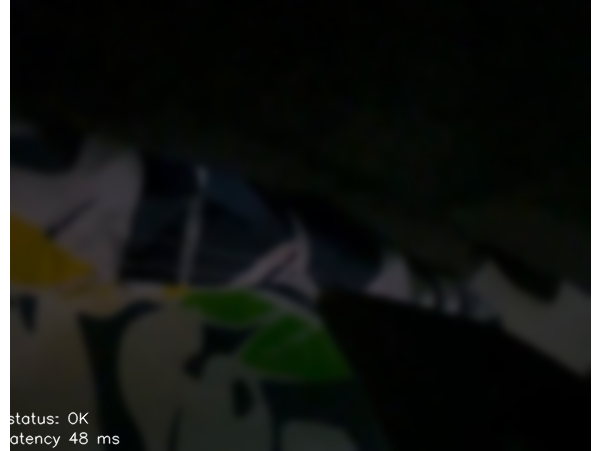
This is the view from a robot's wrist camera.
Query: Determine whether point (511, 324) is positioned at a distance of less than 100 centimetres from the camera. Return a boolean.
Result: True
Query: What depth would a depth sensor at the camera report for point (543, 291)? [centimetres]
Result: Approx. 54.3 centimetres
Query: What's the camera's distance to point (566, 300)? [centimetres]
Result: Approx. 53.8 centimetres
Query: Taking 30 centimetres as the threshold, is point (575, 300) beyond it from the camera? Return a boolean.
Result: True
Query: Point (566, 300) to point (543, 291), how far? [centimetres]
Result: Approx. 2.4 centimetres
